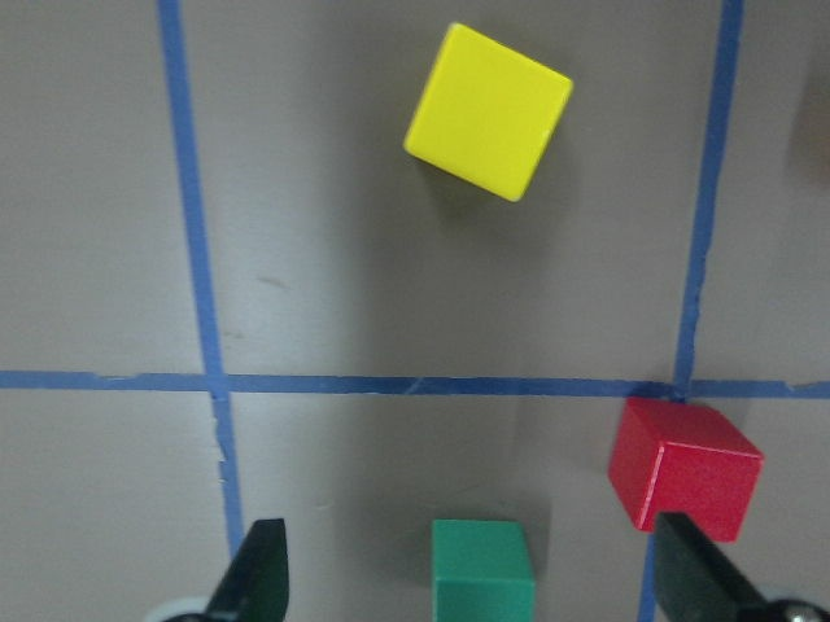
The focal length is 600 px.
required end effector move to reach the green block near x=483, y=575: right by 1.8 cm, down by 8.6 cm, forward by 12.6 cm
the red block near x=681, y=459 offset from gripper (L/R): right by 10.6 cm
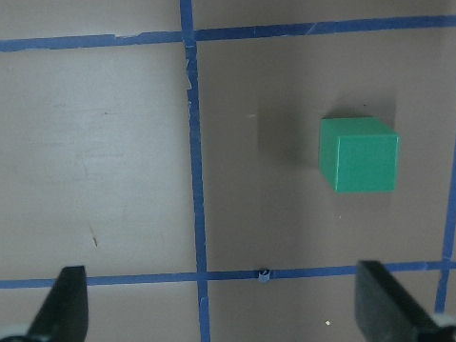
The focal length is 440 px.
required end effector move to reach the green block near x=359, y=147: right by 12.5 cm, up by 1.1 cm, forward by 19.2 cm
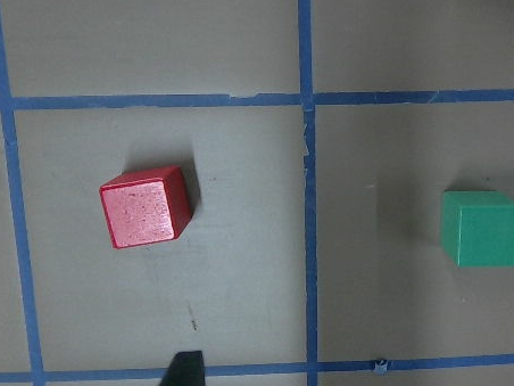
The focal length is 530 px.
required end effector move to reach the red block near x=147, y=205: left by 14.1 cm, up by 0.6 cm, forward by 22.7 cm
